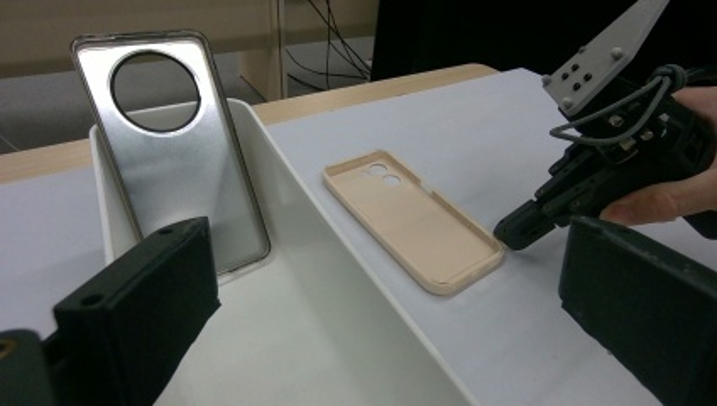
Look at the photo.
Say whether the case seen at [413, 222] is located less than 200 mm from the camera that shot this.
no
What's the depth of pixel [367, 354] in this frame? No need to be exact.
178 mm
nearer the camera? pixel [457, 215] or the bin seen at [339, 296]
the bin seen at [339, 296]
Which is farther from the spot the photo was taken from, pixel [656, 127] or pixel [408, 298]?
pixel [408, 298]
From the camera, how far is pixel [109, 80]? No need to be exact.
217 mm
